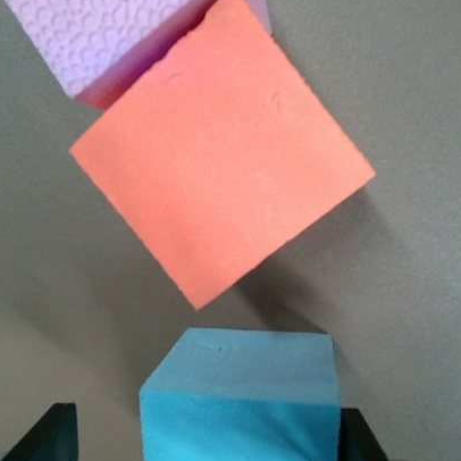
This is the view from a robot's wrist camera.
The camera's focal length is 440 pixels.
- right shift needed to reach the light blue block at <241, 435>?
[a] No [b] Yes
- [b]
